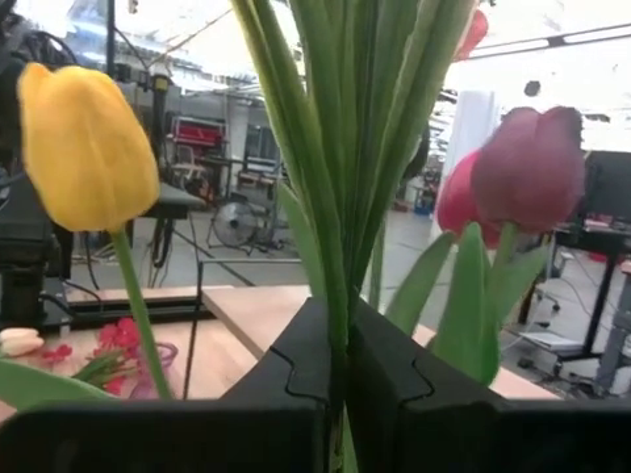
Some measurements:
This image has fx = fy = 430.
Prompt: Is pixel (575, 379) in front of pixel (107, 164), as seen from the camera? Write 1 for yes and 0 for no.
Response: 0

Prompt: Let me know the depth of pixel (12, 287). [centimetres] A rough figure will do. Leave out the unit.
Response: 57

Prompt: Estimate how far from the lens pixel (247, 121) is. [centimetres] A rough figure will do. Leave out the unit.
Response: 508

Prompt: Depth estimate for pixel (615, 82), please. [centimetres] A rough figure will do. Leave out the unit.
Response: 402

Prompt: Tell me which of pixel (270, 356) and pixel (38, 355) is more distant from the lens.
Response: pixel (38, 355)

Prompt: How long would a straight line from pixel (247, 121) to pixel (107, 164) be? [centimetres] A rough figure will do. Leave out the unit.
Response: 520

